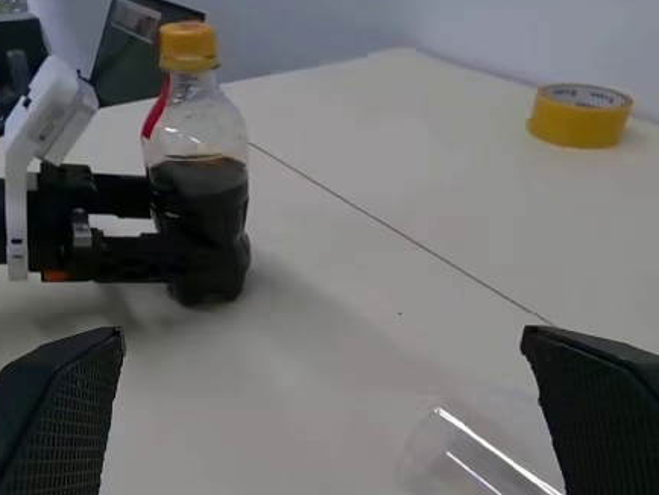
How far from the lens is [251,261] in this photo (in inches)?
15.88

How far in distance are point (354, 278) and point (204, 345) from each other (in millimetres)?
116

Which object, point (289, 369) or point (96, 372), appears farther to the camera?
point (289, 369)

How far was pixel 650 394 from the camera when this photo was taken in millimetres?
74

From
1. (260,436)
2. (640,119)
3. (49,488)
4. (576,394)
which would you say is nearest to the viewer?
(49,488)

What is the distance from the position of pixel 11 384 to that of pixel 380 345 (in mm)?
281

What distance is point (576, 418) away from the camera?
89 mm

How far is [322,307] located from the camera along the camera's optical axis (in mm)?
364

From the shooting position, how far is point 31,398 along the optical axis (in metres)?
0.065

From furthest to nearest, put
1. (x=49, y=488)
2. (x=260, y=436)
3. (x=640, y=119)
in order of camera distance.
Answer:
(x=640, y=119) > (x=260, y=436) > (x=49, y=488)

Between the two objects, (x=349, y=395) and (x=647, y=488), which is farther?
(x=349, y=395)

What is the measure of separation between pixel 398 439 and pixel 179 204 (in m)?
0.168

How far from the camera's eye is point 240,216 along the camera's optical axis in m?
0.349

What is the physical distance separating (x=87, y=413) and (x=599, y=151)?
62.0cm

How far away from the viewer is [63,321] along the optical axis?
1.094ft

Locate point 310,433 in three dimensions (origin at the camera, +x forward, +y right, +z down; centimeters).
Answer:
(27.8, -0.9, 8.9)

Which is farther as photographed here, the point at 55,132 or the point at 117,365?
the point at 55,132

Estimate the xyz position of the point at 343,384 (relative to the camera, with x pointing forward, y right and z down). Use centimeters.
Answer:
(30.8, 0.7, 7.2)

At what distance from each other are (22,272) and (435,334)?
0.231 meters

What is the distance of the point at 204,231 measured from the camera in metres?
0.334

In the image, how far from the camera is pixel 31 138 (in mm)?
280

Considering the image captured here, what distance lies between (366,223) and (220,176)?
16.4 cm

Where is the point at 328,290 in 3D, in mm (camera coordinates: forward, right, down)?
(381, -1, 28)
